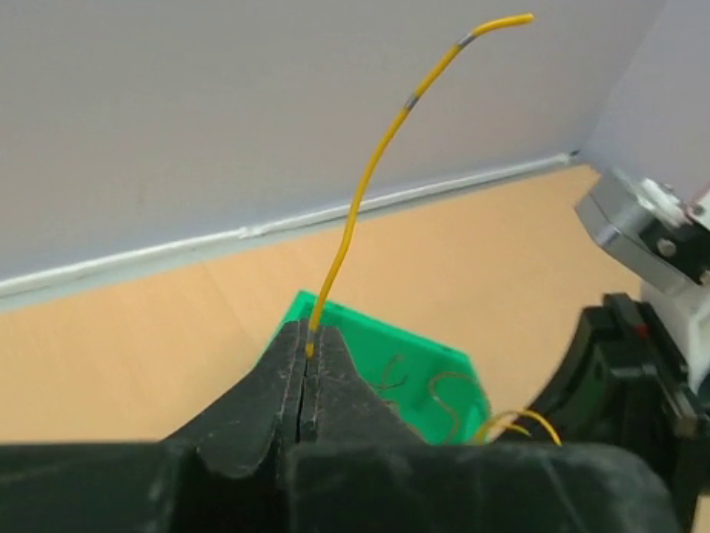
[request] Looking at this photo, what's the depth of pixel (683, 506)?
[reply] Roughly 23.7 centimeters.
[request] Is pixel (300, 174) less than 130 centimeters away from where the picture was taken? Write 1 for yes and 0 for no.
[reply] 1
[request] Let me check the distance from pixel (603, 29) to pixel (169, 82).
[reply] Roughly 54.7 centimeters.
[request] Pixel (603, 29) or pixel (205, 97), which one's closer?
[reply] Pixel (205, 97).
